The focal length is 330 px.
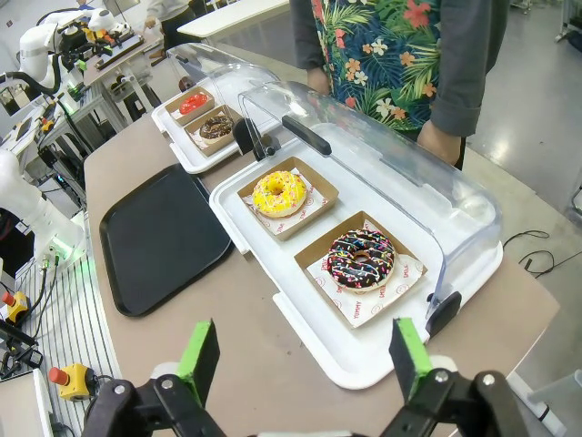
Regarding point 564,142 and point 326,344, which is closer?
point 326,344

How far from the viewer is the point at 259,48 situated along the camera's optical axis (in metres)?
1.421

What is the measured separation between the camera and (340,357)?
1.279ft

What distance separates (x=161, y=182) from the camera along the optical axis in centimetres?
73.5

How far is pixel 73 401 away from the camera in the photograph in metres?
0.589

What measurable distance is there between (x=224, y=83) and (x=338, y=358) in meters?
0.520

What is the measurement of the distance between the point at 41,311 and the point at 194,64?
34.01 inches

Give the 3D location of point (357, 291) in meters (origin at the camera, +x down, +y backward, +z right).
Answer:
(0.087, -0.420, 0.088)

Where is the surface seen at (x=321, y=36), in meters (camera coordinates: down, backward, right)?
(-0.401, -0.617, 0.064)

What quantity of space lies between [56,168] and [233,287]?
2035 millimetres

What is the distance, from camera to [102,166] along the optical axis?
894 mm

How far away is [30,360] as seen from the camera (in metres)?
0.662

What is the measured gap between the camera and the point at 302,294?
1.511ft

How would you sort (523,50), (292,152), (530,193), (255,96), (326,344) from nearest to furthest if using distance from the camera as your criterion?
(326,344) → (255,96) → (292,152) → (530,193) → (523,50)

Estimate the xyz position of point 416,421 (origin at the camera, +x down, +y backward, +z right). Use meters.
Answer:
(0.053, -0.074, 0.034)

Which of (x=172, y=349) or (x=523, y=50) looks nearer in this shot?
(x=172, y=349)

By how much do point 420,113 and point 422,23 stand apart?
19.2cm

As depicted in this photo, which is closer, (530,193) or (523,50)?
(530,193)

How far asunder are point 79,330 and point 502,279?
95.2 cm

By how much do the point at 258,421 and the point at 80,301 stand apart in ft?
2.282

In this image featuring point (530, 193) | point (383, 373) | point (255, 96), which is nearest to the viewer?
point (383, 373)

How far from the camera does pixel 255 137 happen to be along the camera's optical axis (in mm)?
610

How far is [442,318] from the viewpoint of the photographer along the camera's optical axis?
34.0 cm
